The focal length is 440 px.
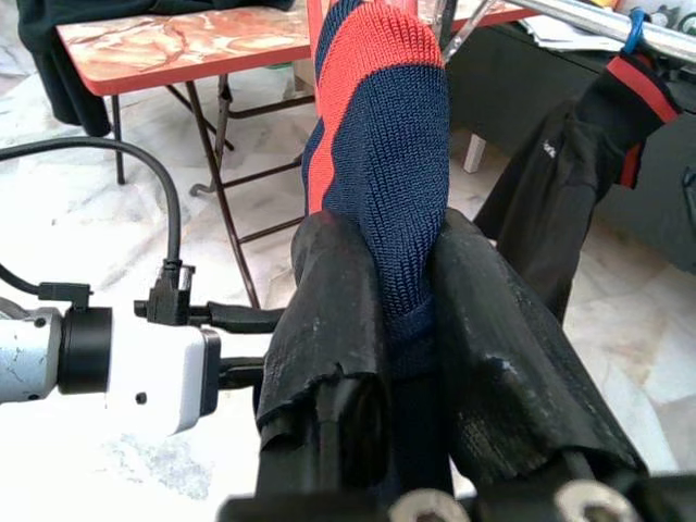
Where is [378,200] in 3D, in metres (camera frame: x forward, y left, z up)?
(0.075, -0.005, 0.009)

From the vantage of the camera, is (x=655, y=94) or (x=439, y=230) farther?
(x=655, y=94)

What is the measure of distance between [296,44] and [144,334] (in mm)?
551

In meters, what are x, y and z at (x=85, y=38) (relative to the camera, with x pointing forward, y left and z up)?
(0.616, 0.377, 0.306)

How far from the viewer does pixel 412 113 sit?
0.255ft

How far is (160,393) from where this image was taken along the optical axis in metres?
0.214

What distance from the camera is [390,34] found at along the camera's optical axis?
8.1 cm

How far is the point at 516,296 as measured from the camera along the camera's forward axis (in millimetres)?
63

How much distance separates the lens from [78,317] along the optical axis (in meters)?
0.230

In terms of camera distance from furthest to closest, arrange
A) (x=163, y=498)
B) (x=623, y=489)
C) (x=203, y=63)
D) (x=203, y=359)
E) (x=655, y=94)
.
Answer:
(x=163, y=498), (x=203, y=63), (x=655, y=94), (x=203, y=359), (x=623, y=489)

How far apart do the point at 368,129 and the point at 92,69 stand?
1.975 feet

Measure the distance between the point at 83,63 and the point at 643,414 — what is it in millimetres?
1234

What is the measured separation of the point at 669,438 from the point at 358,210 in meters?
1.164

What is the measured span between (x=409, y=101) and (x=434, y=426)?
0.182 feet

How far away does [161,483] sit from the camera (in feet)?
2.863

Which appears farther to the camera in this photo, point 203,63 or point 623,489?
point 203,63

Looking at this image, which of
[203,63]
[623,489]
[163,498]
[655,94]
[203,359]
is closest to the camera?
[623,489]

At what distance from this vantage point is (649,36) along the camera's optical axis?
12.89 inches

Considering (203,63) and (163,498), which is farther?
(163,498)

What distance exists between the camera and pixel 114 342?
0.226 metres

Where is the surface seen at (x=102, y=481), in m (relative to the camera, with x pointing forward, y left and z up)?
(0.889, 0.509, -0.465)

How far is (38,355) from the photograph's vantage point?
212 millimetres
